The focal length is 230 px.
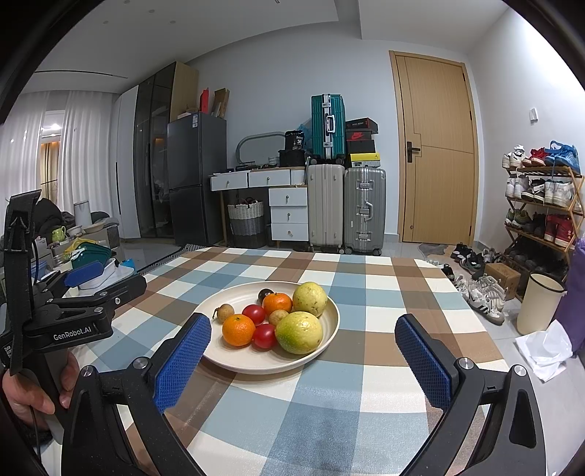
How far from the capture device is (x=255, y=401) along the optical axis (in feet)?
0.58

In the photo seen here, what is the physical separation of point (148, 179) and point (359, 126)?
8.201 feet

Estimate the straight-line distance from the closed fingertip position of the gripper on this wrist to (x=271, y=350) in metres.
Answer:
0.15

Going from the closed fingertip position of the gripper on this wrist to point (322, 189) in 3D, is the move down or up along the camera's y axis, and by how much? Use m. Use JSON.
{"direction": "up", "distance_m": 0.567}

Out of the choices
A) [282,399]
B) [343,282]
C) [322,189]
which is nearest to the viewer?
[282,399]

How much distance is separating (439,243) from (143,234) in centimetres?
371.9

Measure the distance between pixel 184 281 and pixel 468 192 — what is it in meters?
2.60

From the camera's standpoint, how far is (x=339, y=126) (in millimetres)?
1651

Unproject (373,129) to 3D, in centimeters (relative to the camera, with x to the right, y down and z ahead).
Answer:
(63.9, -112.0, 173.7)

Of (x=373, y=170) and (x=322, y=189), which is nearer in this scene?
(x=373, y=170)

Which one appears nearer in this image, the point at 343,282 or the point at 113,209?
the point at 343,282

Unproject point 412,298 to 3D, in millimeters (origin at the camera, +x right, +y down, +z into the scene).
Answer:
(189, 78, 351)

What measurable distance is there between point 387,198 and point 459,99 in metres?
1.52

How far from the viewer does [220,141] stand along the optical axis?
214.1 centimetres

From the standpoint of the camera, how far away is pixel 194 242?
2198mm

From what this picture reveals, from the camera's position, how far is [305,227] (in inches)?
76.37

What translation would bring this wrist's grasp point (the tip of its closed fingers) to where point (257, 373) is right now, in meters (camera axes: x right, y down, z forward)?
(-0.045, 0.078, 0.062)

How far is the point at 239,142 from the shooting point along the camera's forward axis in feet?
7.22

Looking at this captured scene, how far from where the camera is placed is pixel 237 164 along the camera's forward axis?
91.79 inches

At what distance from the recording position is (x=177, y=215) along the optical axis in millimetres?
2142

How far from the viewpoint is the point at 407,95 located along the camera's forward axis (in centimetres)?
171.1

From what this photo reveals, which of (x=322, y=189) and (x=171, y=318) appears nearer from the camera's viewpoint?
(x=171, y=318)

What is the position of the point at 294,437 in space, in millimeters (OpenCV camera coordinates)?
(-7, 153, 140)

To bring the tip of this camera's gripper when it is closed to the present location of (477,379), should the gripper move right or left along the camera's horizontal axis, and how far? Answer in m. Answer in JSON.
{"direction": "right", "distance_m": 0.059}

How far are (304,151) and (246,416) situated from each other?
6.486ft

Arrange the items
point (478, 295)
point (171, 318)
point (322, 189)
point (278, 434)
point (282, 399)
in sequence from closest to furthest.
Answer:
point (278, 434) → point (282, 399) → point (171, 318) → point (478, 295) → point (322, 189)

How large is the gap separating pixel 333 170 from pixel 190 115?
157.2cm
